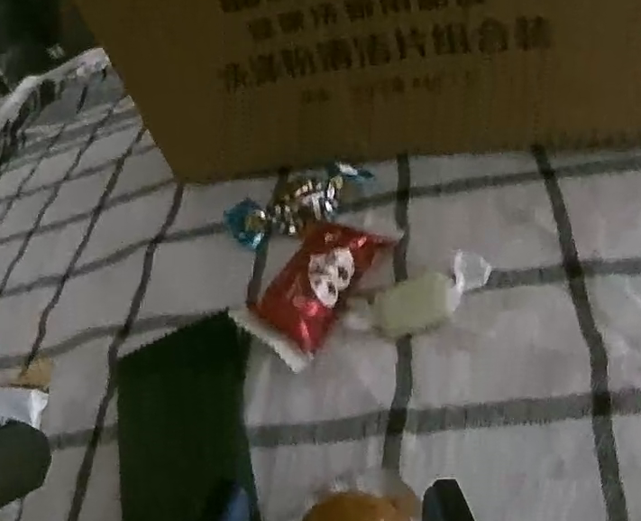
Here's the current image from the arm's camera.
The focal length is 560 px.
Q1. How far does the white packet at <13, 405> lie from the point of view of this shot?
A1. Roughly 5.2 inches

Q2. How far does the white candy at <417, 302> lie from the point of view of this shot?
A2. Roughly 6.9 inches

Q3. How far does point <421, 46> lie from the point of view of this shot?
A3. Roughly 7.6 inches

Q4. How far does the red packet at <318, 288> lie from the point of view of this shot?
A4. Roughly 7.1 inches

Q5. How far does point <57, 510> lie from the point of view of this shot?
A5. Roughly 6.7 inches

